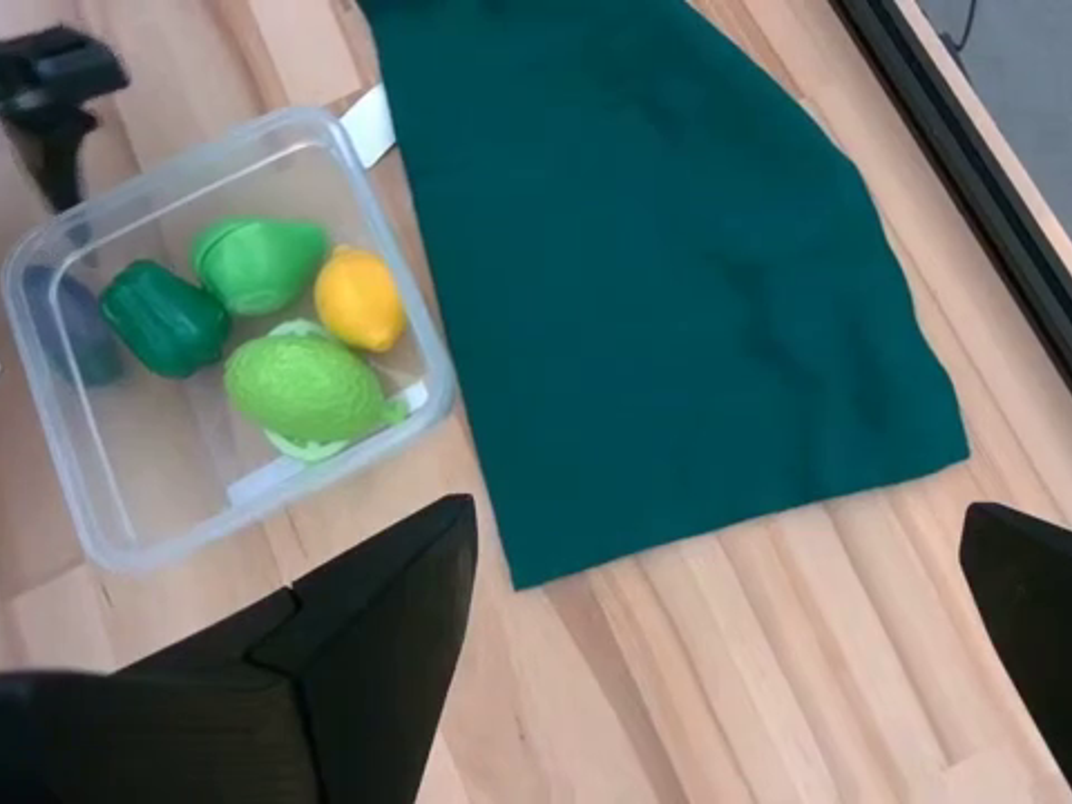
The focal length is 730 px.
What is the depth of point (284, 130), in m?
0.336
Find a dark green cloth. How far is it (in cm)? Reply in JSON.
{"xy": [704, 380], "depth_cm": 36.0}
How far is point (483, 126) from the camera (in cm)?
39.2
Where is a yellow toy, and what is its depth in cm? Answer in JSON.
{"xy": [356, 293], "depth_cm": 34.0}
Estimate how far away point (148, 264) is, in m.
0.337
